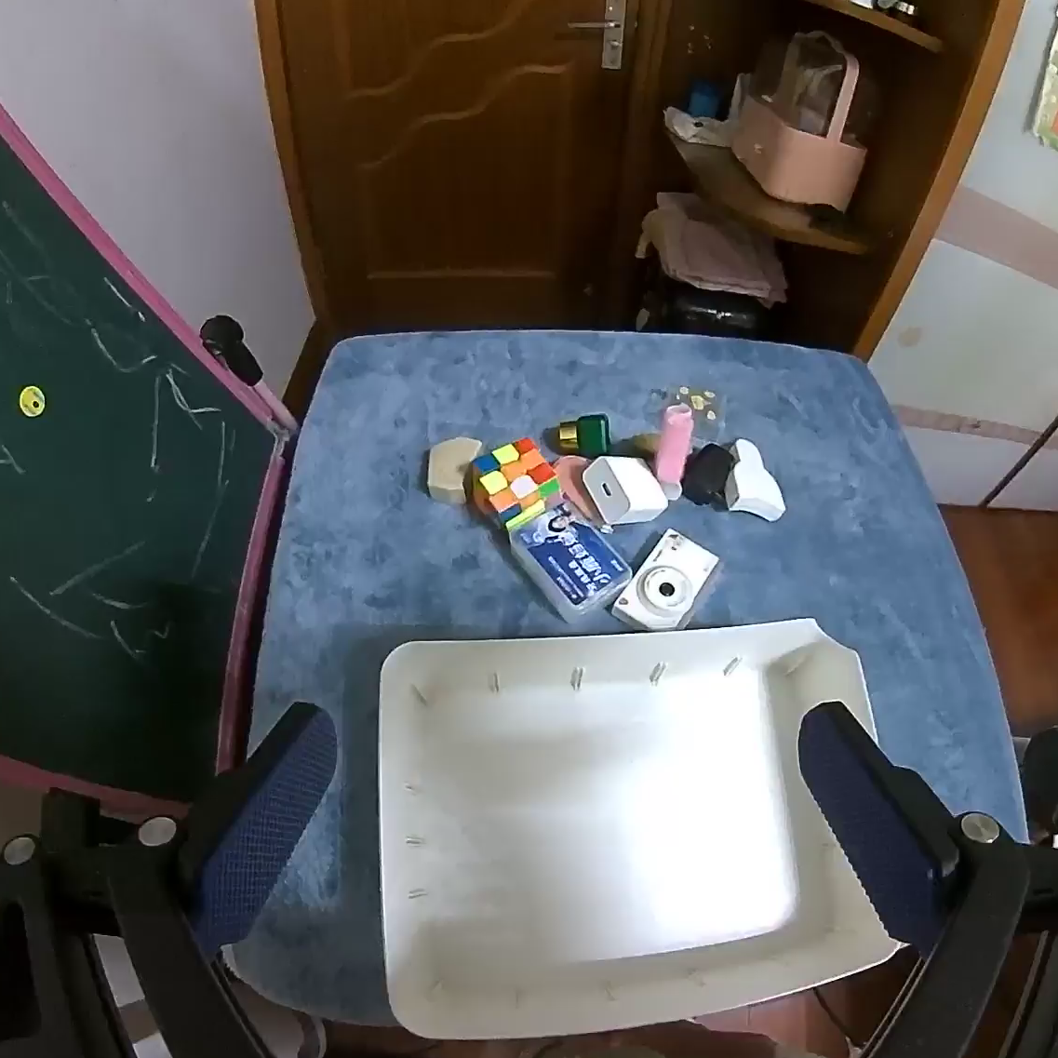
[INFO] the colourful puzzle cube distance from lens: 44.2 centimetres
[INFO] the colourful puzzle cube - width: 6.6 centimetres
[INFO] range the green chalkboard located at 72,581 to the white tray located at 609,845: 48.7 centimetres
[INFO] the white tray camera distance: 35.8 centimetres
